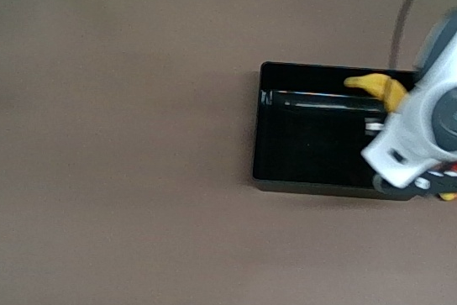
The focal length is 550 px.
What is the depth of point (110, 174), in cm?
110.3
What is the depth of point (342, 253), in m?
1.051
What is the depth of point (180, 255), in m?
1.048
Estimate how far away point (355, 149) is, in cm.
111.6
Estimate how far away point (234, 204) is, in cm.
108.2
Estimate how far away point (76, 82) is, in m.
1.164
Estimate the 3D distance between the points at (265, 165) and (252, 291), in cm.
24.7
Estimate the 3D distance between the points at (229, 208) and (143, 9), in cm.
49.9
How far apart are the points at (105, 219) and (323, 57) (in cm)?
56.4
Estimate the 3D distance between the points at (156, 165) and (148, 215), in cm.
10.3
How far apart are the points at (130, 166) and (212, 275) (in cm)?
27.6
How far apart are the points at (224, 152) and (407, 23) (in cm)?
49.9
